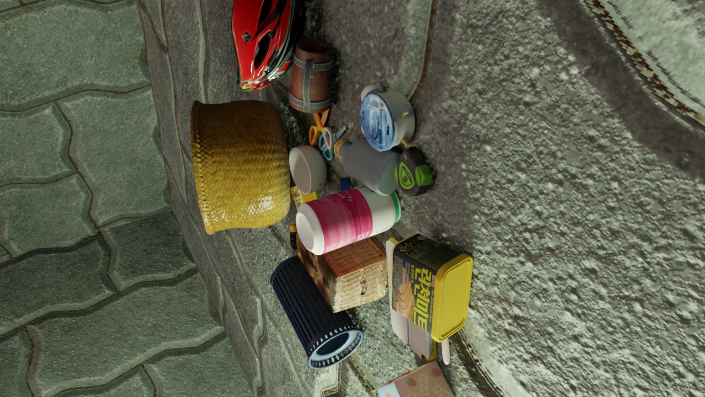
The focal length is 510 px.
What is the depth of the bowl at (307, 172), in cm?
108.5
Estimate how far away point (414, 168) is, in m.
0.748
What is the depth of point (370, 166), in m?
0.833
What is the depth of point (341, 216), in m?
0.807
